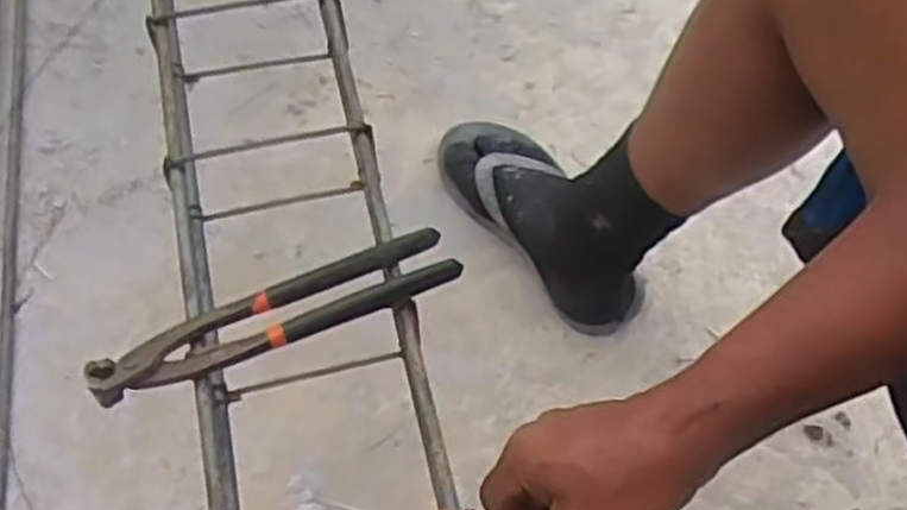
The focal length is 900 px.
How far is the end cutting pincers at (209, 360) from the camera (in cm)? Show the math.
Edge pixels: (90, 394), (453, 258)
Actual size: about 23.5 cm
Size in pixels = sqrt((453 - 90)^2 + (394 - 258)^2) = 388 px
Depth = focal length * actual size / size in pixels = 900 * 23.5 / 388 = 54.5 cm
